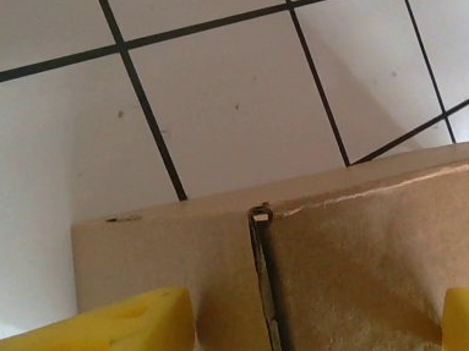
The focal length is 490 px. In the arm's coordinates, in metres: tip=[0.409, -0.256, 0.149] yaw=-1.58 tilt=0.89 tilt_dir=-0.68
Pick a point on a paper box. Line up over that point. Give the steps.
Paper box: at (407, 254)
Where the gripper would land: (314, 310)
Gap right in the image ≈ 0.011 m
Gap up in the image ≈ 0.011 m
Image right, in the arm's axes = (cos(yaw), sin(yaw)) = (cos(-1.58), sin(-1.58)) = (-0.009, -1.000)
Image up, in the arm's axes = (-sin(yaw), cos(yaw)) = (1.000, -0.009)
Move = gap right × image right + gap up × image up = 0.011 × (-0.009, -1.000) + 0.011 × (1.000, -0.009) = (0.011, -0.011) m
New position = tip + move = (0.409, -0.256) + (0.011, -0.011) = (0.420, -0.267) m
Distance to move = √(0.011² + (-0.011)²) = 0.016 m
Lined up already (within 0.02 m)? 0.016 < 0.02, so yes
